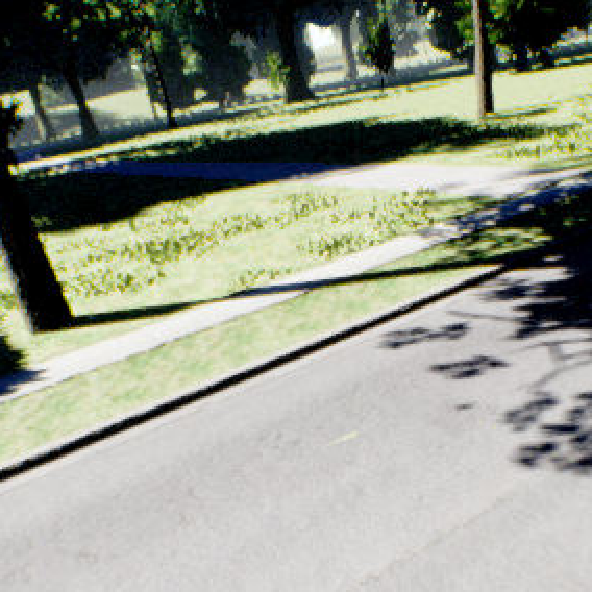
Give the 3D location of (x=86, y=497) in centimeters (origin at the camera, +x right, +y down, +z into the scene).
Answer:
(-213, 209, 681)

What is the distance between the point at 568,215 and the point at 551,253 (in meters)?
2.09

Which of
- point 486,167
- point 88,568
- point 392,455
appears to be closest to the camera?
point 88,568

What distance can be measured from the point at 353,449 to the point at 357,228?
1002 centimetres

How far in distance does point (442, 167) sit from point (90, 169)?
29413 millimetres

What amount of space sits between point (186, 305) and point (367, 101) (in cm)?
5263

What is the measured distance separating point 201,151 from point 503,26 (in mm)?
30079

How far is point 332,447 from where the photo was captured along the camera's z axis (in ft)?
22.1

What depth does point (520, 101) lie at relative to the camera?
37.8 m

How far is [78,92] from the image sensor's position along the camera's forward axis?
86444mm

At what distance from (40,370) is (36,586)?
17.9ft

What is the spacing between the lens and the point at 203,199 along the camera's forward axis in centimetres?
2470

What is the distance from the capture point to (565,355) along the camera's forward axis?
25.0 ft

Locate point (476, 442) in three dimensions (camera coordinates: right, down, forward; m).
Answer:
(1.76, 1.43, 6.22)

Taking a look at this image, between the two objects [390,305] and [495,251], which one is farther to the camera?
[495,251]

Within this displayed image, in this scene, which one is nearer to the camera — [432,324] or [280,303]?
[432,324]

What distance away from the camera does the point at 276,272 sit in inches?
531

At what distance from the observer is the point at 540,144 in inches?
891

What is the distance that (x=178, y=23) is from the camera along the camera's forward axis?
8048 centimetres

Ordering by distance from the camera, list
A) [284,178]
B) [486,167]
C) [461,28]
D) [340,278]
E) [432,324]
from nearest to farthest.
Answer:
1. [432,324]
2. [340,278]
3. [486,167]
4. [284,178]
5. [461,28]

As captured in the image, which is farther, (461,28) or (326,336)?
(461,28)

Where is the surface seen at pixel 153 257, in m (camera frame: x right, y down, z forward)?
(-3.37, -0.77, 17.08)

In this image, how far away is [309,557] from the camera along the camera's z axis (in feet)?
16.7
